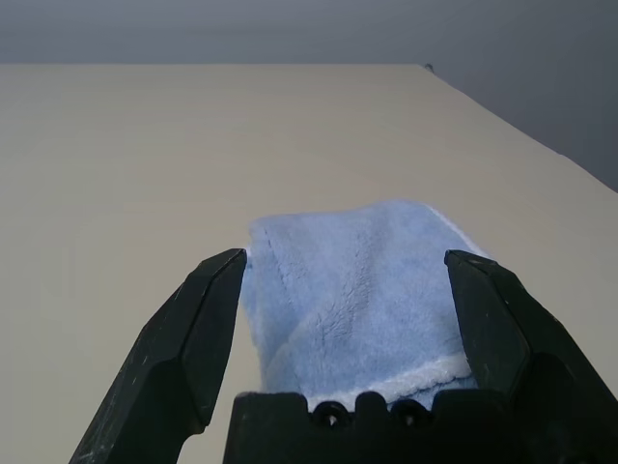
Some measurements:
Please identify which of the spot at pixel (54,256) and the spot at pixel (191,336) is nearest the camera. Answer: the spot at pixel (191,336)
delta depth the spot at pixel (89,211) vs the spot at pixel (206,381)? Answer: 22.9 cm
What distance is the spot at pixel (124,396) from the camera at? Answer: 6.8 cm
